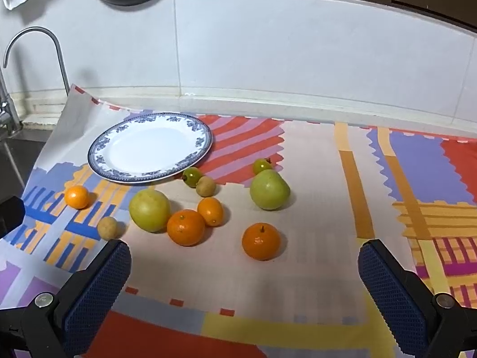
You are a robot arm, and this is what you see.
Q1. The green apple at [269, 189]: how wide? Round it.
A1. 4 centimeters.

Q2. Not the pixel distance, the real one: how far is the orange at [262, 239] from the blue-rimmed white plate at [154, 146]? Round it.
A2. 28 centimeters.

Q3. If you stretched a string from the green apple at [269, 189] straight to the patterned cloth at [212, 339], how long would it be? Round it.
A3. 18 centimeters.

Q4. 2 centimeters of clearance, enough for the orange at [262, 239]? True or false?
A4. False.

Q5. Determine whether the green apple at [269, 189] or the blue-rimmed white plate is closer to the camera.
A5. The green apple.

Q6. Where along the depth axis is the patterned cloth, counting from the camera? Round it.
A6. 21 centimeters.

